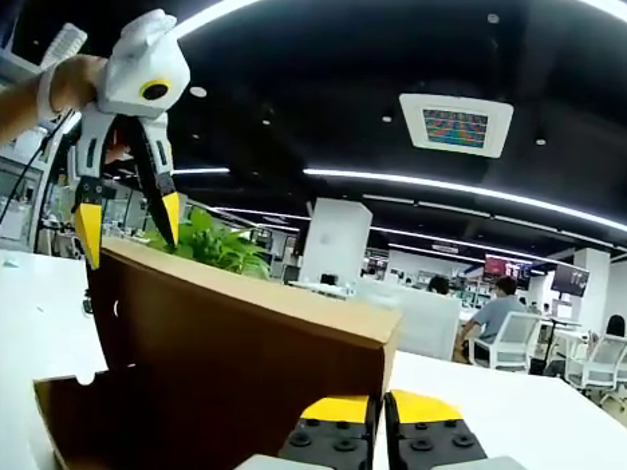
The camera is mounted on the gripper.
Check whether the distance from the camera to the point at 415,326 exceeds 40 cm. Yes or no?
Yes.
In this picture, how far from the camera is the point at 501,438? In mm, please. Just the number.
331
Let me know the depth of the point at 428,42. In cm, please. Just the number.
159.5
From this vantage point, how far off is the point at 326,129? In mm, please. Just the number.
3253
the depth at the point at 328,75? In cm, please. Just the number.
232.1
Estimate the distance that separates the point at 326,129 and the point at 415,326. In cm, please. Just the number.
279.0
